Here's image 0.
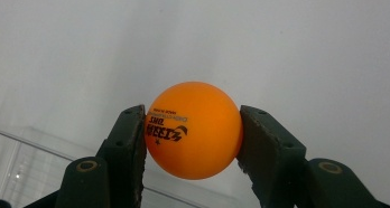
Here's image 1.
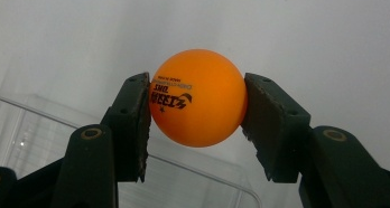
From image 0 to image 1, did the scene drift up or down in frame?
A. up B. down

A

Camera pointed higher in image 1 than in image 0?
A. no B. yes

A

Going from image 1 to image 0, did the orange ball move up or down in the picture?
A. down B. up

A

